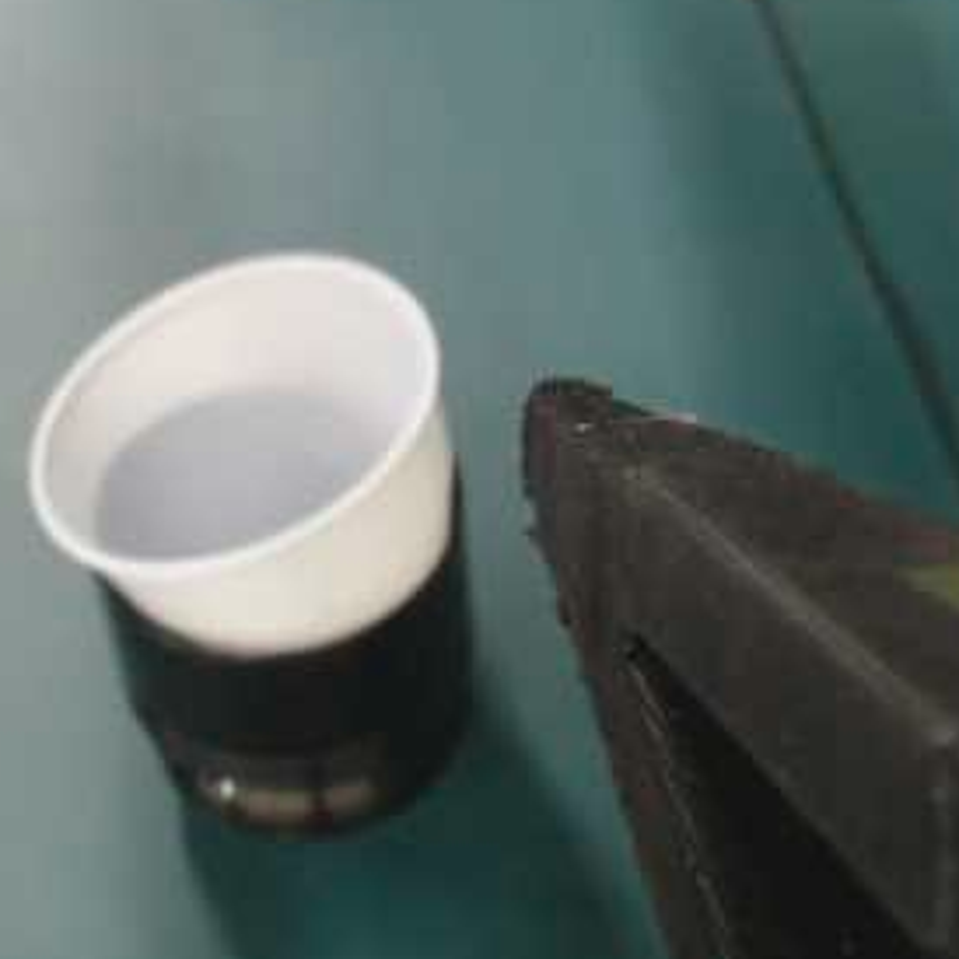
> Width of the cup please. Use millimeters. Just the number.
66
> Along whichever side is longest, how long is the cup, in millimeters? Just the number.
111
